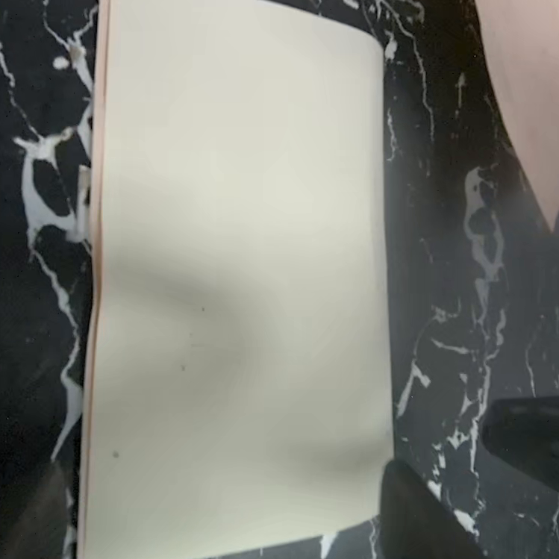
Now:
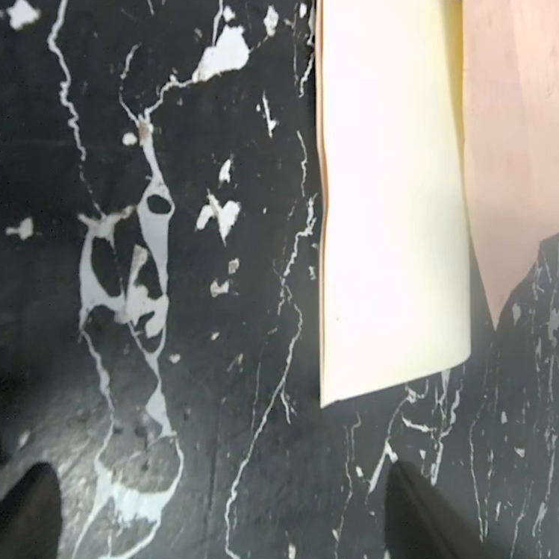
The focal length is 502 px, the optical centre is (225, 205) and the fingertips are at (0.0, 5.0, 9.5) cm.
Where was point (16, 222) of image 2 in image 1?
out of view
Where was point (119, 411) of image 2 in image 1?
[82, 328]
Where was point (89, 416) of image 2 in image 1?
[50, 332]
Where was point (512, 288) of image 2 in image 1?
out of view
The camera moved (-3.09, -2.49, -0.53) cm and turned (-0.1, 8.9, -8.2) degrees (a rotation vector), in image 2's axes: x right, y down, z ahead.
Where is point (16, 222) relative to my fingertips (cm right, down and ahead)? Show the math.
Same point in image 1: out of view, so can't triangulate
Depth ≈ 10.5 cm
Right of the camera = (x - centre x) × depth / focal length = (16 - 225) × 10.5 / 502 = -4.4 cm
Down from the camera = (y - centre y) × depth / focal length = (222 - 205) × 10.5 / 502 = 0.4 cm
From the fingertips = (right, down, depth) - fingertips = (-4.4, 0.4, 10.5) - (0.0, 5.0, 9.5) = (-4.4, -4.6, 1.0) cm
Would closing now pinch that exact spot? no
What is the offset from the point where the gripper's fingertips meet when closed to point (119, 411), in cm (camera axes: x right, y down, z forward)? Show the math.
Same point in image 1: (82, 328)
Lens distortion: small
With the camera's turn undone = (82, 328) rotated by (0.1, -8.9, 8.2) degrees = (-24, 306)
Shift in x = -24 - 119 = -143 px
Pixels from centre = -24 - 225 = -249 px
Depth = (focal length × move right - pixels from centre × move ahead) / shift = (502 × (-3.09) - (-249) × (-0.53)) / (-143) = (-1551.18 - 131.97) / (-143) = -1683.15 / (-143) = 11.8 cm
Right of the camera ≈ -2.5 cm
Down from the camera ≈ 4.5 cm
From the fingertips = (right, down, depth) - fingertips = (-2.5, 4.5, 11.8) - (0.0, 5.0, 9.5) = (-2.5, -0.5, 2.3) cm
Would closing now pinch that exact spot? no
